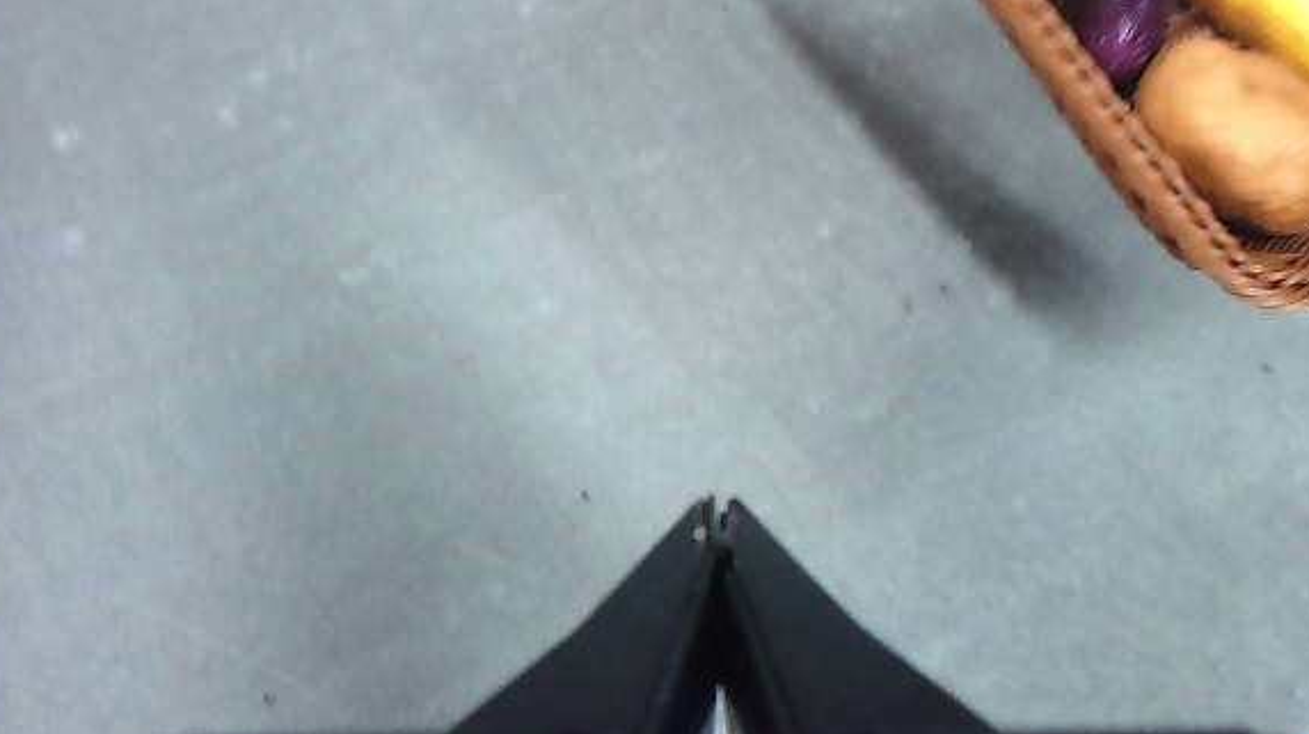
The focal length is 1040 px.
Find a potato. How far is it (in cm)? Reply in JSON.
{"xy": [1250, 126], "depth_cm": 36.5}
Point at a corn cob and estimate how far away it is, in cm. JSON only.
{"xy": [1307, 14], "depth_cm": 37.5}
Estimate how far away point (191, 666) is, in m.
0.414
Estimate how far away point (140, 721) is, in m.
0.402
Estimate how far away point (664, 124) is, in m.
0.593
